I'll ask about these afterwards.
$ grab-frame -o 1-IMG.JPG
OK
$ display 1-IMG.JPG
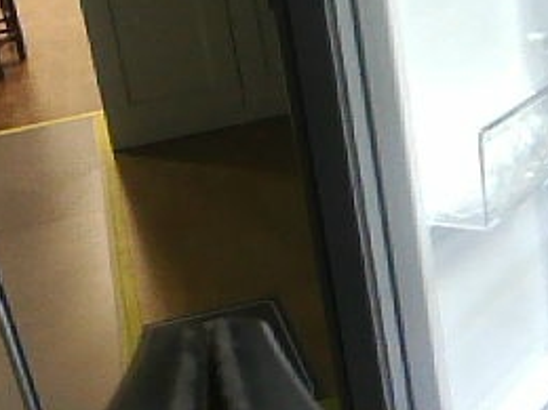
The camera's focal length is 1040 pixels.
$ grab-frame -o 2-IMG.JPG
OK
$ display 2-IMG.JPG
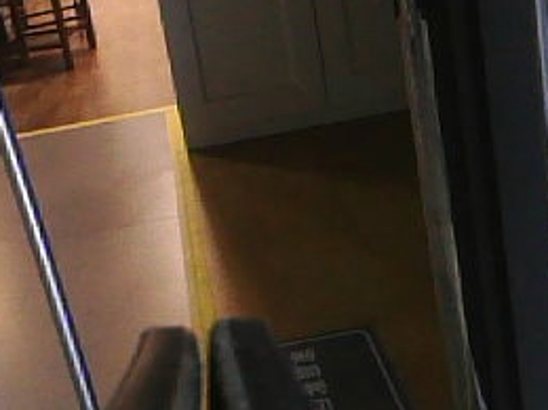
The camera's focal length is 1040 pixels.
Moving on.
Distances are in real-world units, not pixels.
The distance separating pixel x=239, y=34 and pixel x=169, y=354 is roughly 325.4 centimetres.
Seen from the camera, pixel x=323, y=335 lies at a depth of 216.1 centimetres.
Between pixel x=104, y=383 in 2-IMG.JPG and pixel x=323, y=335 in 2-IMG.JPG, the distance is 45.6 centimetres.
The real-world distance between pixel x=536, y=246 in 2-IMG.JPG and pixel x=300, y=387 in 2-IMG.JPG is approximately 56.6 centimetres.
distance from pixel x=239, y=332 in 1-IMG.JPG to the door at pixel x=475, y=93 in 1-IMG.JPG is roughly 87.0 centimetres
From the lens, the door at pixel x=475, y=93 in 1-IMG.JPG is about 95.5 centimetres away.
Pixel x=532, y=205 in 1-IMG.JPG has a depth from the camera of 104.4 centimetres.
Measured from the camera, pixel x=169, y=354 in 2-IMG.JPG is 10.9 centimetres away.
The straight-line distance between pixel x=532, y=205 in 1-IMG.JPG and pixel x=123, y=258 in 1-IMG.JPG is 169.7 centimetres.
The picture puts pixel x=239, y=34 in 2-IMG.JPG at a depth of 331.1 centimetres.
